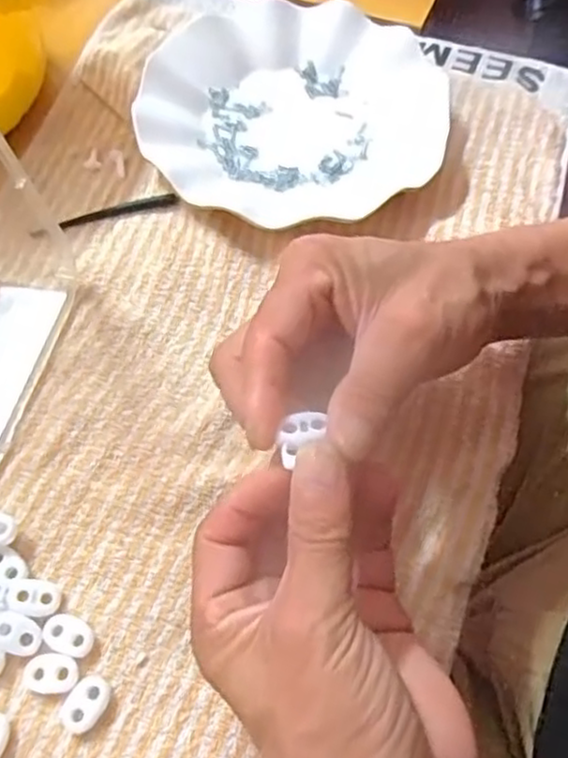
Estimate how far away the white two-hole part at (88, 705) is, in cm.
28.8
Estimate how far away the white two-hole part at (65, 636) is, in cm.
29.9
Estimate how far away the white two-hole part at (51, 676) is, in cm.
29.2
